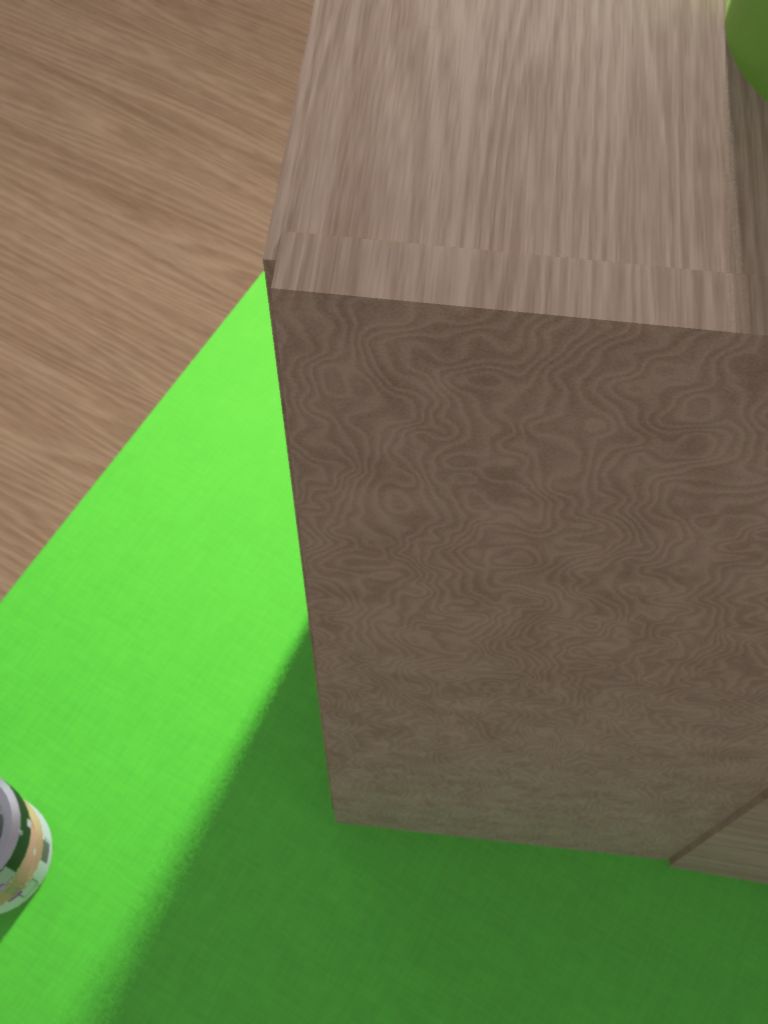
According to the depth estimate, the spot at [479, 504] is 0.355m from the camera.
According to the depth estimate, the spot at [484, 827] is 0.790m from the camera.
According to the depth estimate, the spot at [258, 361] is 1.021m from the camera.
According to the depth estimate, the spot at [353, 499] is 0.361m from the camera.
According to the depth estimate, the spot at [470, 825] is 0.789m from the camera.
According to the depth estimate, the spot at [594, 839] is 0.786m from the camera.
